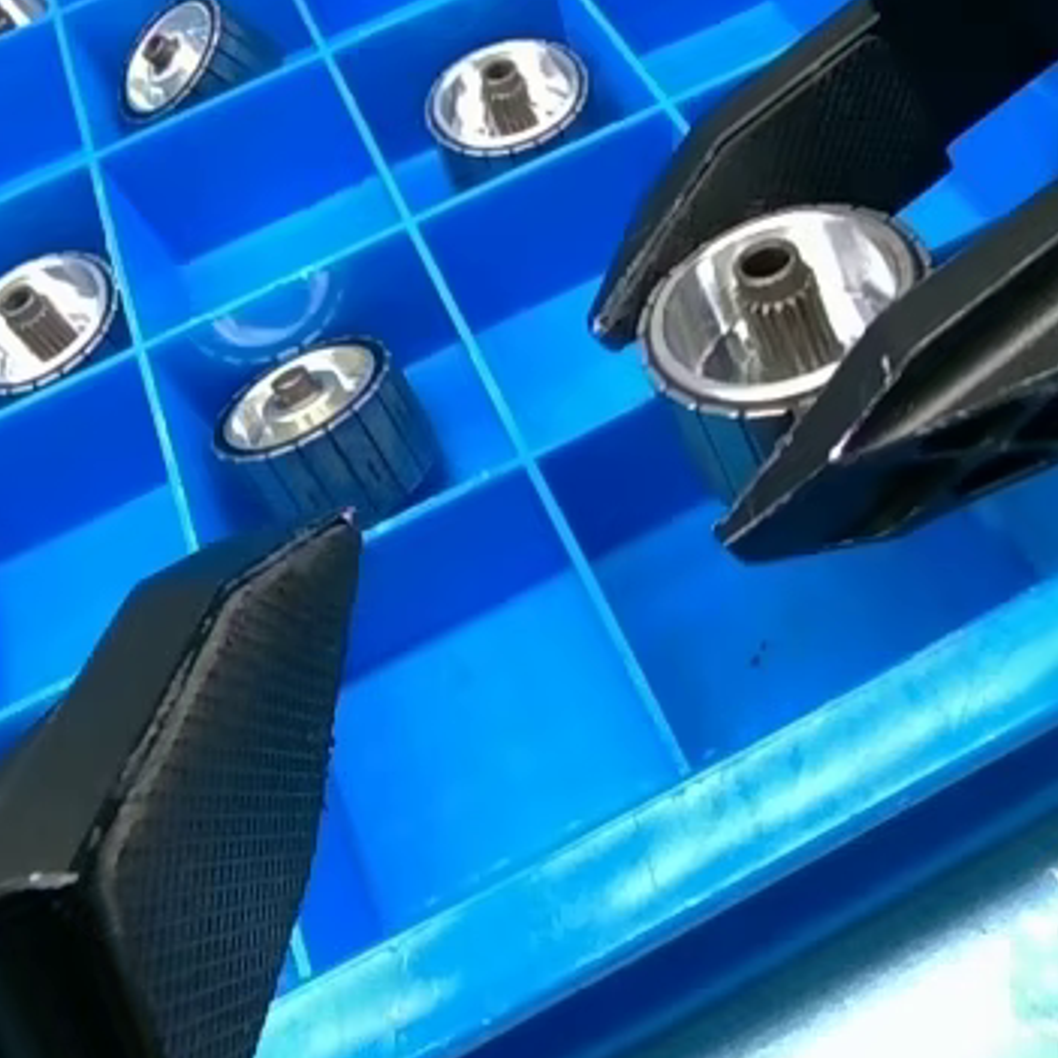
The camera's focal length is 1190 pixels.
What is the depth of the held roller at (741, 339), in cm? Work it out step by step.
Actual size ~ 3.7 cm
Edges: (678, 413), (853, 210)
Size in the image = sqrt((853 - 678)**2 + (413 - 210)**2) = 268 px
Depth = focal length * actual size / size in the image = 1190 * 3.7 / 268 = 16.4 cm
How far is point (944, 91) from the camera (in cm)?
17.5
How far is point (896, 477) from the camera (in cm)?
12.7
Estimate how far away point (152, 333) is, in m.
0.214
